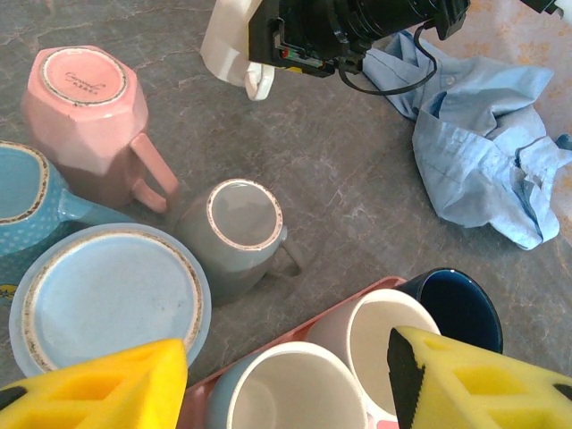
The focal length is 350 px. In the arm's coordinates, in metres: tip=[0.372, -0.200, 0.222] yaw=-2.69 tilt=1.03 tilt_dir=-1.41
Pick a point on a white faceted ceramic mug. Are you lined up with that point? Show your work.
White faceted ceramic mug: pixel (388, 307)
Where the gripper would land if lowered straight down: (169, 388)
Error right in the picture ≈ 0.131 m
Error up in the picture ≈ 0.051 m
Picture right, in the arm's axes = (cos(yaw), sin(yaw)) = (cos(-2.69), sin(-2.69)) = (-0.900, -0.436)
Picture up, in the arm's axes = (-sin(yaw), cos(yaw)) = (0.436, -0.900)
Move = error right * picture right + error up * picture up = 0.131 * (-0.900, -0.436) + 0.051 * (0.436, -0.900) = (-0.096, -0.103) m
Goal = tip + move = (0.372, -0.200) + (-0.096, -0.103) = (0.276, -0.303) m
Distance to move = sqrt((-0.096)^2 + (-0.103)^2) = 0.141 m
Lined up (within 0.02 m)? 0.141 >= 0.02, so no
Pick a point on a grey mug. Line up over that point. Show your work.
Grey mug: pixel (233, 230)
Where the gripper would land if lowered straight down: (169, 388)
Error right in the picture ≈ 0.011 m
Error up in the picture ≈ 0.086 m
Picture right, in the arm's axes = (cos(yaw), sin(yaw)) = (cos(-2.69), sin(-2.69)) = (-0.900, -0.436)
Picture up, in the arm's axes = (-sin(yaw), cos(yaw)) = (0.436, -0.900)
Move = error right * picture right + error up * picture up = 0.011 * (-0.900, -0.436) + 0.086 * (0.436, -0.900) = (0.028, -0.082) m
Goal = tip + move = (0.372, -0.200) + (0.028, -0.082) = (0.400, -0.282) m
Distance to move = sqrt(0.028^2 + (-0.082)^2) = 0.087 m
Lined up to begin with (within 0.02 m)? 0.087 >= 0.02, so no
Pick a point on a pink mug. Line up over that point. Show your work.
Pink mug: pixel (84, 106)
Where the gripper would land if lowered straight down: (169, 388)
Error right in the picture ≈ -0.088 m
Error up in the picture ≈ 0.142 m
Picture right, in the arm's axes = (cos(yaw), sin(yaw)) = (cos(-2.69), sin(-2.69)) = (-0.900, -0.436)
Picture up, in the arm's axes = (-sin(yaw), cos(yaw)) = (0.436, -0.900)
Move = error right * picture right + error up * picture up = -0.088 * (-0.900, -0.436) + 0.142 * (0.436, -0.900) = (0.141, -0.089) m
Goal = tip + move = (0.372, -0.200) + (0.141, -0.089) = (0.513, -0.289) m
Distance to move = sqrt(0.141^2 + (-0.089)^2) = 0.167 m
Lined up to begin with (within 0.02 m)? 0.167 >= 0.02, so no
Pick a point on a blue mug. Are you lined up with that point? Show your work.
Blue mug: pixel (38, 206)
Where the gripper would land if lowered straight down: (169, 388)
Error right in the picture ≈ -0.094 m
Error up in the picture ≈ 0.078 m
Picture right, in the arm's axes = (cos(yaw), sin(yaw)) = (cos(-2.69), sin(-2.69)) = (-0.900, -0.436)
Picture up, in the arm's axes = (-sin(yaw), cos(yaw)) = (0.436, -0.900)
Move = error right * picture right + error up * picture up = -0.094 * (-0.900, -0.436) + 0.078 * (0.436, -0.900) = (0.119, -0.029) m
Goal = tip + move = (0.372, -0.200) + (0.119, -0.029) = (0.491, -0.229) m
Distance to move = sqrt(0.119^2 + (-0.029)^2) = 0.122 m
Lined up (within 0.02 m)? 0.122 >= 0.02, so no
